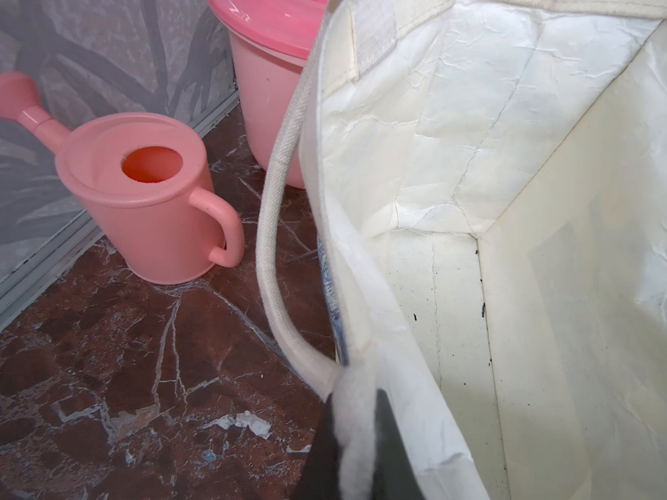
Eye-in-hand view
which is deeper pixel 202,300 or pixel 200,29
Answer in a sentence.
Answer: Of pixel 202,300 and pixel 200,29, the more distant from the viewpoint is pixel 200,29.
What depth would a depth sensor at the camera report for pixel 26,451? A rough figure will do. Tell me briefly.
Answer: The image puts pixel 26,451 at a depth of 22 cm.
Which is at less depth: pixel 658,236 or pixel 547,61? Answer in a sentence.
Answer: Between pixel 658,236 and pixel 547,61, the one closer to the camera is pixel 658,236.
Which of pixel 619,223 and pixel 146,398 is at the greater distance from the camera? Answer in a sentence.
Answer: Depth comparison of pixel 619,223 and pixel 146,398: the farther is pixel 146,398.
Determine the distance from pixel 202,300 to pixel 658,236. A rough figure will do. Tell me briefly.
Answer: Pixel 202,300 and pixel 658,236 are 36 cm apart.
Tell me how far it is between pixel 547,61 and pixel 146,398. A rough figure will do. Tell me briefly.
Answer: As the crow flies, pixel 547,61 to pixel 146,398 is 39 cm.
